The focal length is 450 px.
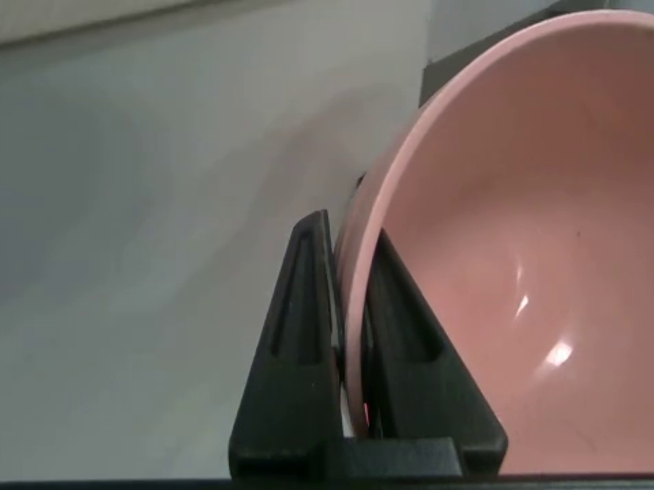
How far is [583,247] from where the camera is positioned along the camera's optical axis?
165 millimetres

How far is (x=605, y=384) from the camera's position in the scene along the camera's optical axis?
0.525 ft

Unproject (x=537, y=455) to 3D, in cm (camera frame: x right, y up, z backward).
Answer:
(6.9, -7.0, -14.8)

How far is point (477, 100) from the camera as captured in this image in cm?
12.2

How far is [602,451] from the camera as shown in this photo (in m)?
0.15

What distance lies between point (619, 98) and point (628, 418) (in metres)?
0.10

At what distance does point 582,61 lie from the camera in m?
0.12

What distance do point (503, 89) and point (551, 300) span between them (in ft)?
0.28

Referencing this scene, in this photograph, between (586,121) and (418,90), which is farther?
(418,90)

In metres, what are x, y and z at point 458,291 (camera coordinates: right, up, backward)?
(0.045, -0.016, -0.157)

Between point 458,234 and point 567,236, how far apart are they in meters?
0.04

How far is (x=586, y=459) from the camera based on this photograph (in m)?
0.15

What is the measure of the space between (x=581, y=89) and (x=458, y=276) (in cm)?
6.7

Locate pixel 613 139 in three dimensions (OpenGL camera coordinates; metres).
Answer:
(0.091, 0.034, -0.145)

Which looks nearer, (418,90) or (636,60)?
(636,60)

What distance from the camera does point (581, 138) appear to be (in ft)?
0.48

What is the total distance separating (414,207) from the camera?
0.452ft

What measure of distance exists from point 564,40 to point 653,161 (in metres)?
0.06

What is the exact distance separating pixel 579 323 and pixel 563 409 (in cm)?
3.2

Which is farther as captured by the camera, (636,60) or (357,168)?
(357,168)

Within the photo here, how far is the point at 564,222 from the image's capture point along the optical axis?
6.44 inches
